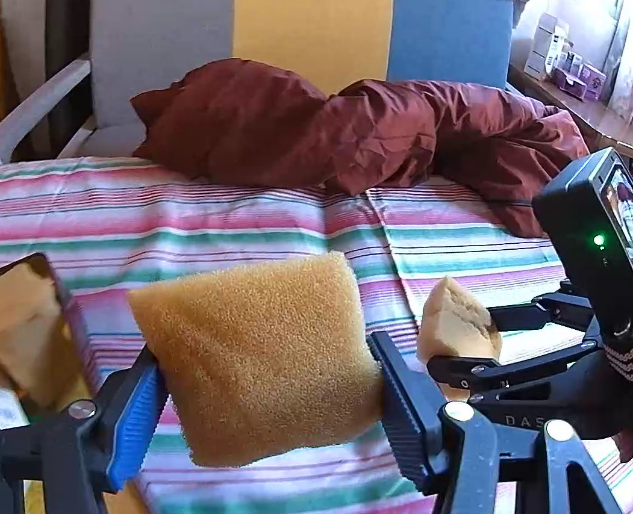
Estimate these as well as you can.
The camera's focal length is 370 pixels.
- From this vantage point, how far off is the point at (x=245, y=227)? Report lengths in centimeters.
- Roughly 33.4 cm.
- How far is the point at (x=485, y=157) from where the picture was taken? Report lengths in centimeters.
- 41.1 cm.
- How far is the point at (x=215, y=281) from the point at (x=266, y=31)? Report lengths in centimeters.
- 83.0 cm or so.
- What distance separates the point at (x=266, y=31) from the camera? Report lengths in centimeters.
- 73.6 cm.
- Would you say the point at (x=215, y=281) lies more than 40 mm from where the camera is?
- Yep.
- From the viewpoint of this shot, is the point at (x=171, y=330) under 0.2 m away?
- Yep.
